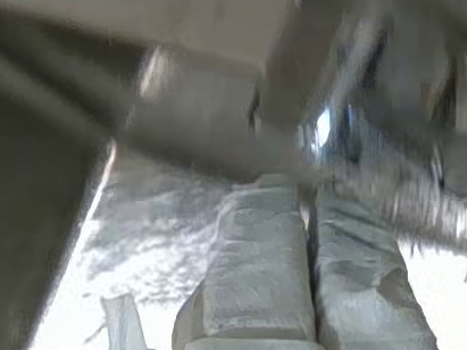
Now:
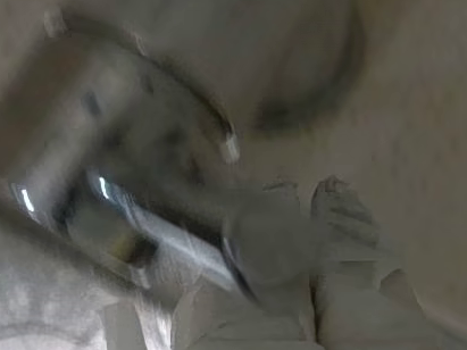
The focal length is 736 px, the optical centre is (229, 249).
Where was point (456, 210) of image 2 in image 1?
out of view
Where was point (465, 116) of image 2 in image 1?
out of view
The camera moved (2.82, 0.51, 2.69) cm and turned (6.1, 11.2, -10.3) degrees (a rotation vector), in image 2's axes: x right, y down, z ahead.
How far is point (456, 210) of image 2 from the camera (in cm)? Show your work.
Match in image 1: out of view, so can't triangulate
Depth: about 19.9 cm
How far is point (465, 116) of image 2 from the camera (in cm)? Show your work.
Match in image 1: out of view, so can't triangulate
Depth: about 20.5 cm
